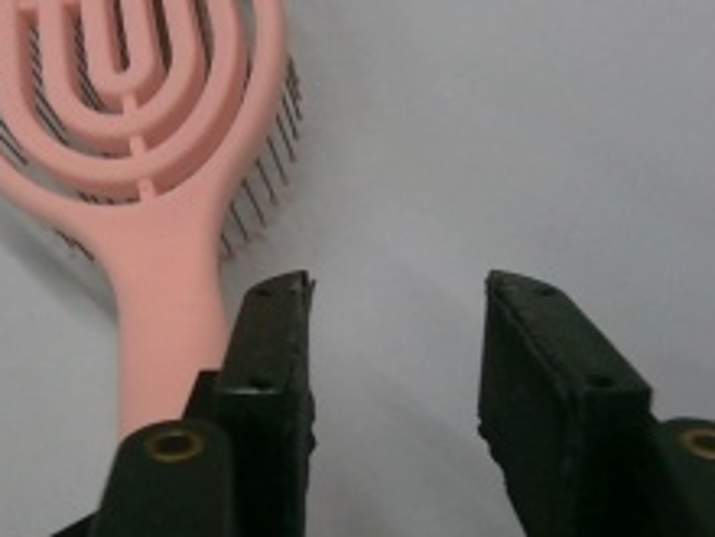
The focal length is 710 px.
Between the point at column 430, row 82 and the point at column 284, row 327, which is further from where the shot was taken?
a) the point at column 430, row 82 b) the point at column 284, row 327
a)
Between the point at column 596, row 476 and the point at column 336, row 193, which is further from where the shot was taken?
a) the point at column 336, row 193 b) the point at column 596, row 476
a)
Tell me the distance from the viewpoint to the point at column 287, row 245.
a) 0.104m b) 0.372m c) 0.159m d) 0.243m
c)
Work out how far the point at column 424, row 229 is from the camera's viewpoint.
a) 0.058m b) 0.035m c) 0.096m d) 0.160m
d)
How far is the point at column 131, row 56 from where the picture was taken?
a) 0.229m b) 0.059m c) 0.145m d) 0.092m
c)
how far the point at column 336, row 193 from the point at column 596, row 476
a) 0.199m b) 0.376m c) 0.711m d) 0.106m
d)
